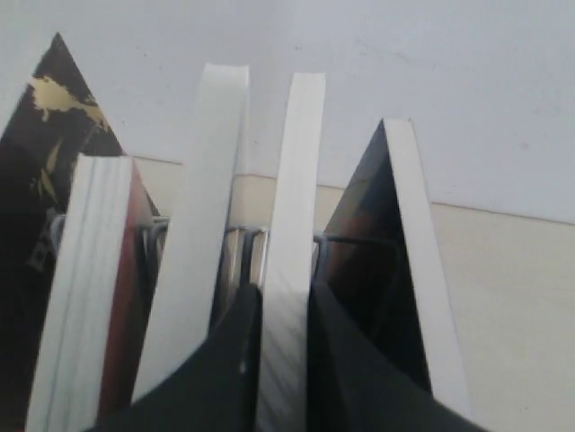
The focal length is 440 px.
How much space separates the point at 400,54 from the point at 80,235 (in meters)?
0.21

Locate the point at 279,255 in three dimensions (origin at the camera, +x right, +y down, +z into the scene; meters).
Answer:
(-0.001, 0.015, 0.113)

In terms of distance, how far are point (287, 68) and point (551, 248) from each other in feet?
0.88

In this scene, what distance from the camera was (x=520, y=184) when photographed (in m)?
0.35

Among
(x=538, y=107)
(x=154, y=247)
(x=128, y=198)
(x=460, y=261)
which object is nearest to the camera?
(x=128, y=198)

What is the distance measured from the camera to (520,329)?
33.7 cm

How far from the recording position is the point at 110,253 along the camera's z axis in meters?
0.13

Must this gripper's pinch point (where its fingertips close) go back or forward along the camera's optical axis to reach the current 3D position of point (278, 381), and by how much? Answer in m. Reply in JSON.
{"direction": "back", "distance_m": 0.022}

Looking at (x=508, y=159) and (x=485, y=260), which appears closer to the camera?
(x=508, y=159)

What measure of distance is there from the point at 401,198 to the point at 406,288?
29 mm

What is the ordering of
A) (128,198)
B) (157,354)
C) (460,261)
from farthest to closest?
(460,261), (128,198), (157,354)

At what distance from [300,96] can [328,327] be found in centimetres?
7.6

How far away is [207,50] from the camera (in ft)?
0.94

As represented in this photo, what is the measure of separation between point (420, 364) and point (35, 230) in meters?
0.15

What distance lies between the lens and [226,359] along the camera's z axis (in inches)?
3.13

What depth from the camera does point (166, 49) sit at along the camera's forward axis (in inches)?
11.44

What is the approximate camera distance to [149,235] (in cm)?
16.4

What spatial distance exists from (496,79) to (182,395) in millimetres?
265

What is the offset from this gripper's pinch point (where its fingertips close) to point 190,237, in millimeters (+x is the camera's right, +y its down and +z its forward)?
(-28, -20, 14)

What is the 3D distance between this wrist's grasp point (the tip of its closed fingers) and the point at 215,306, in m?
0.02

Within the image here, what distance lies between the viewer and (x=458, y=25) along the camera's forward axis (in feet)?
0.79

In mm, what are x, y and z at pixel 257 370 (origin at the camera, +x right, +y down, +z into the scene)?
(-6, 38, 98)

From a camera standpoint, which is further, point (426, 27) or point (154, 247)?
point (426, 27)

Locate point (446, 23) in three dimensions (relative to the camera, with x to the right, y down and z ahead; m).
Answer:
(0.087, -0.094, 0.242)

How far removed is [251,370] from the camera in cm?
8.6

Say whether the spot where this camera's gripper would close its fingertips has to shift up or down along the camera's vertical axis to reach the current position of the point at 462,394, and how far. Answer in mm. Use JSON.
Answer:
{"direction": "down", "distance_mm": 19}

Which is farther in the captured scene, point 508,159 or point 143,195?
point 508,159
